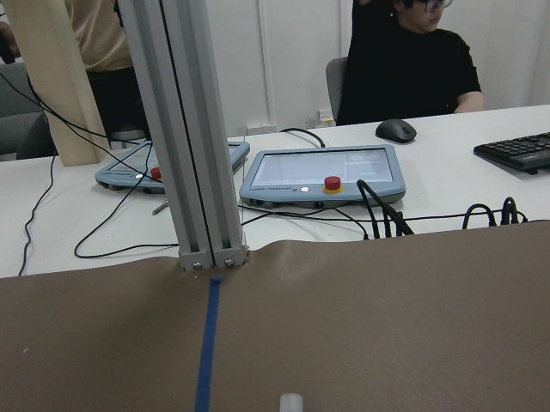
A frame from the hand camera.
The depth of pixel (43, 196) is 86.7 cm.
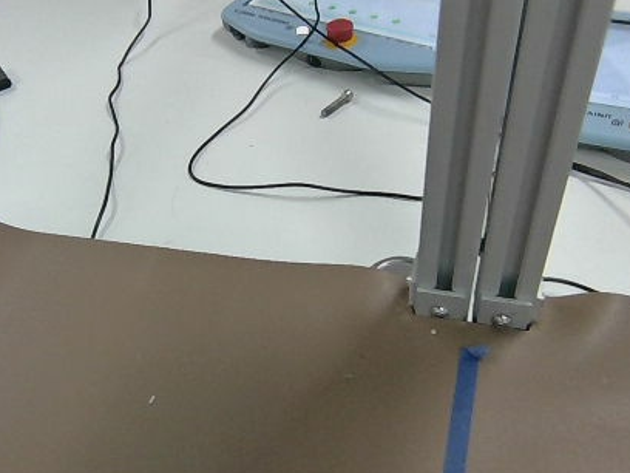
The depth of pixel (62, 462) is 35.3 cm.
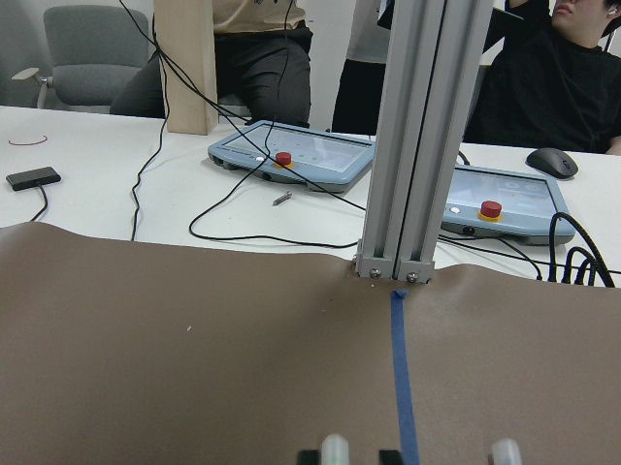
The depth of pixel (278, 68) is 125.4 cm.
